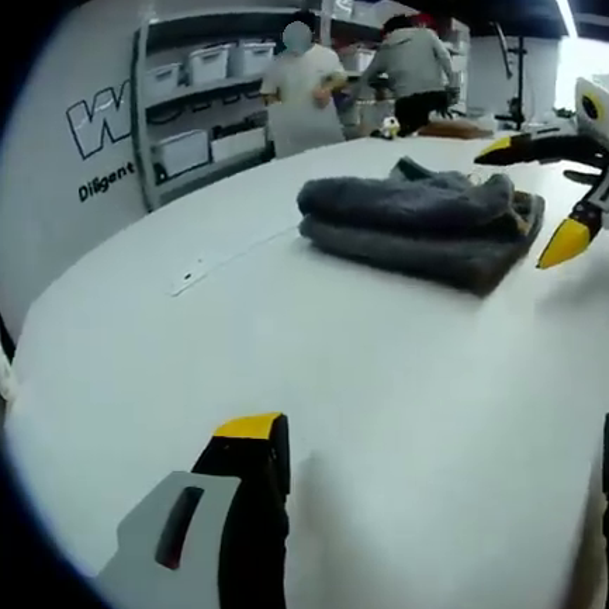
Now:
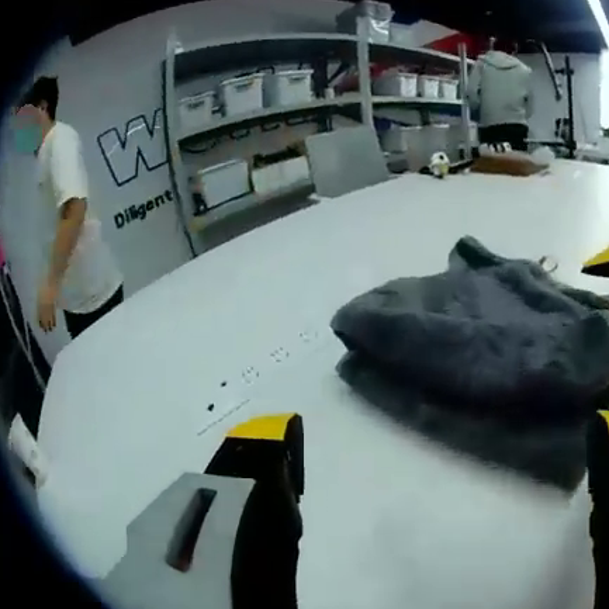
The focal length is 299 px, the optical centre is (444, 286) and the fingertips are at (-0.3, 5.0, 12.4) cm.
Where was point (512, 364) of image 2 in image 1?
[430, 199]
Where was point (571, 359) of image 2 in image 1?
[473, 194]
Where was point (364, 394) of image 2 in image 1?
[318, 244]
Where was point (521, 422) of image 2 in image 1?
[442, 242]
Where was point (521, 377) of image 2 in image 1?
[436, 203]
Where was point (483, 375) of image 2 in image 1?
[408, 205]
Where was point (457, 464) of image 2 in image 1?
[394, 279]
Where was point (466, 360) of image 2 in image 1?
[395, 199]
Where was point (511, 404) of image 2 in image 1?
[432, 228]
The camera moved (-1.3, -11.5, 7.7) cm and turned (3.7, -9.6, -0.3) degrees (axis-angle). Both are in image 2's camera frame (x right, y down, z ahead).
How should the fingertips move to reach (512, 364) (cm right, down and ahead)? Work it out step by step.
Same point in image 1: (430, 199)
Lens distortion: small
With the camera's turn undone = (430, 199) rotated by (-3.7, 9.6, 0.3) degrees = (481, 219)
Parallax in y = 219 − 364 = -145 px
Pixels from centre = 219 − 286 = -67 px
Depth = (focal length × move down − pixels from centre × move ahead) / parallax = (299 × (-11.5) − (-67) × 7.7) / (-145) = (-3438.5 − (-515.9)) / (-145) = -2922.6 / (-145) = 20.2 cm
Right of the camera ≈ 4.8 cm
Down from the camera ≈ 5.5 cm
Offset = (right, down, depth) − fingertips = (4.8, 5.5, 20.2) − (-0.3, 5.0, 12.4) = (5.1, 0.5, 7.8) cm
Between the fingers? no
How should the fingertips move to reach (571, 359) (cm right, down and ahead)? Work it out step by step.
Same point in image 1: (473, 194)
Lens distortion: too large to triangulate
Depth ≈ 18.7 cm
Right of the camera ≈ 8.7 cm
Down from the camera ≈ 5.0 cm
Offset = (right, down, depth) − fingertips = (8.7, 5.0, 18.7) − (-0.3, 5.0, 12.4) = (9.0, 0.0, 6.3) cm
Between the fingers? no
